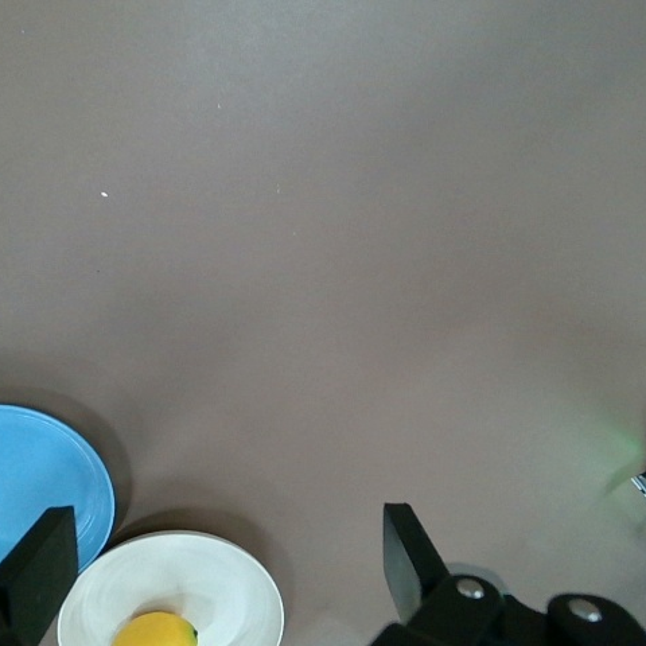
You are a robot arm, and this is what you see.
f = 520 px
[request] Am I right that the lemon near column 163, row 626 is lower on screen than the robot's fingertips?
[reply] Yes.
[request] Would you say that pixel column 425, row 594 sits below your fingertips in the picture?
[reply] Yes.
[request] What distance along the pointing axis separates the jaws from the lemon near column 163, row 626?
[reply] Roughly 322mm.
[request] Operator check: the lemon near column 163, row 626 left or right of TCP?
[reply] Left.
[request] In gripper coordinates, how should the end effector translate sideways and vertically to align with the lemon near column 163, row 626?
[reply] Left by 87mm; down by 280mm.
